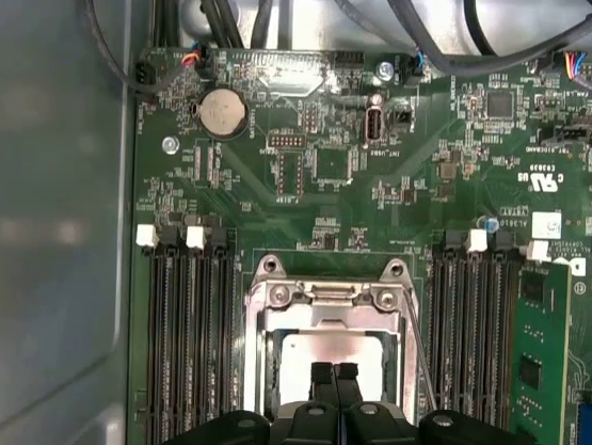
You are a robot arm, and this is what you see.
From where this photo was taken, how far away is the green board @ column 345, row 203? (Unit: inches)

Depth: 7 inches.

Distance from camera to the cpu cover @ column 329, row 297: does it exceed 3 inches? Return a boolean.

true

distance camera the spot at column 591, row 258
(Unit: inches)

7 inches or so.

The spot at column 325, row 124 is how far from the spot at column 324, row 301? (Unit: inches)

About 3 inches.

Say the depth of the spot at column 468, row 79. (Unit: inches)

It's roughly 7 inches from the lens.

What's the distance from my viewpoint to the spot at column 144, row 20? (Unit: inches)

Somewhere near 8 inches.

